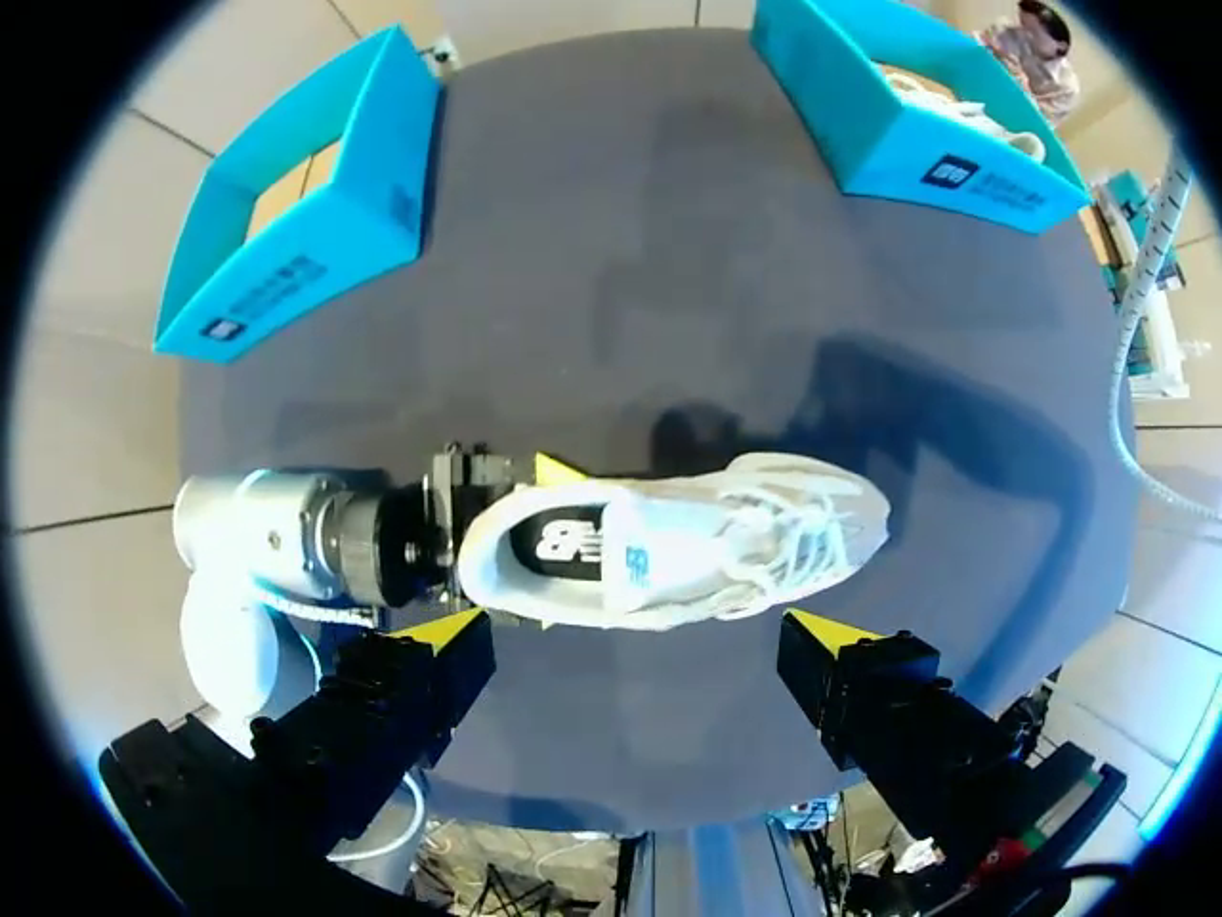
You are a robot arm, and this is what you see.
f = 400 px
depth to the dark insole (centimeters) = 27
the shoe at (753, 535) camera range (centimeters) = 22
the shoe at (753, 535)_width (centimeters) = 8
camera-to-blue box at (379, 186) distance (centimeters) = 21
